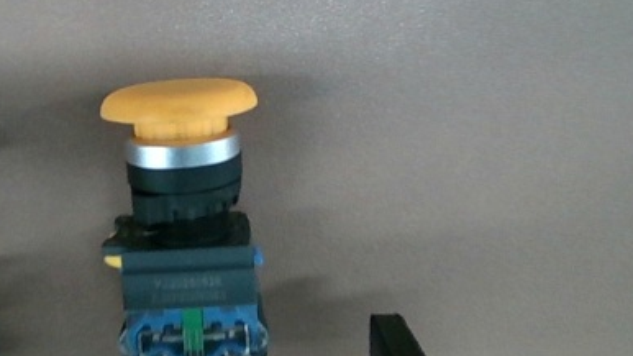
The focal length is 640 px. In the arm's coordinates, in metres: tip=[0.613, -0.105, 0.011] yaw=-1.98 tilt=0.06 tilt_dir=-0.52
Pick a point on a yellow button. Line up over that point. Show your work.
Yellow button: at (176, 110)
Spot straight below the gripper: (183, 328)
Gap right in the image: about 0.000 m
Gap up in the image: about 0.058 m
Image right, in the arm's axes = (cos(yaw), sin(yaw)) = (cos(-1.98), sin(-1.98)) = (-0.398, -0.917)
Image up, in the arm's axes = (-sin(yaw), cos(yaw)) = (0.917, -0.398)
Move = gap right * image right + gap up * image up = 0.000 * (-0.398, -0.917) + 0.058 * (0.917, -0.398) = (0.053, -0.023) m
New position = tip + move = (0.613, -0.105) + (0.053, -0.023) = (0.666, -0.128) m
Length of the move = sqrt(0.053^2 + (-0.023)^2) = 0.058 m
Lined up already (within 0.02 m)? 0.058 >= 0.02, so no
